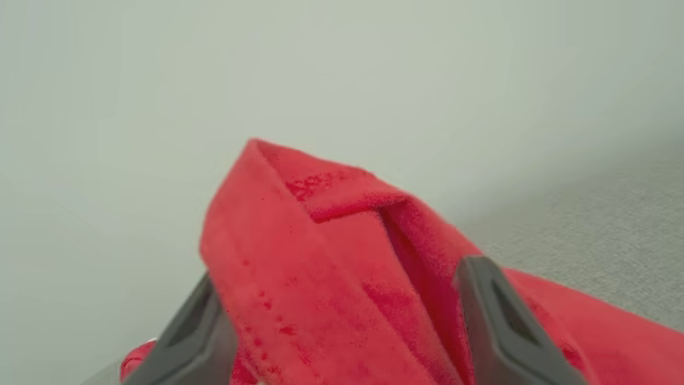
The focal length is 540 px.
the surface at (44, 252) z-depth: 42.7 centimeters
the surface at (195, 76) distance from viewpoint: 40.2 centimeters
the surface at (42, 44) camera depth: 36.0 centimeters
the surface at (155, 117) distance from lens: 40.9 centimeters
the surface at (248, 38) z distance from camera: 40.0 centimeters
the surface at (348, 36) z-depth: 42.3 centimeters
